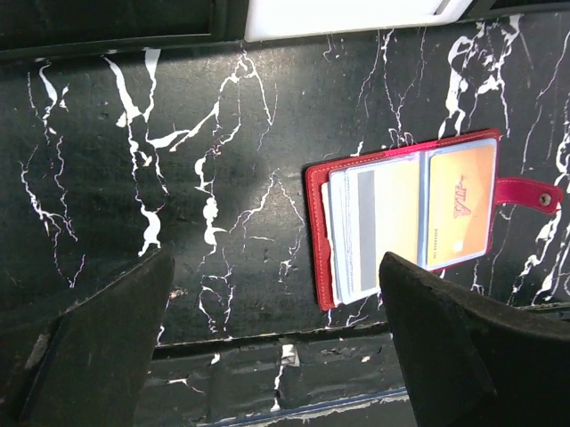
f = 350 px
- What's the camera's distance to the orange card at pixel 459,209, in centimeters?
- It's 26 centimeters away.
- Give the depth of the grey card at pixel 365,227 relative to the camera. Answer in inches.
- It's about 9 inches away.
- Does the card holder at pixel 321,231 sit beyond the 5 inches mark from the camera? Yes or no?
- yes
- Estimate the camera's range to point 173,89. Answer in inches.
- That's 7 inches.
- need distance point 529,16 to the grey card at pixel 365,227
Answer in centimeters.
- Estimated: 19 centimeters.
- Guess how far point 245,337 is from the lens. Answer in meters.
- Maybe 0.24 meters.
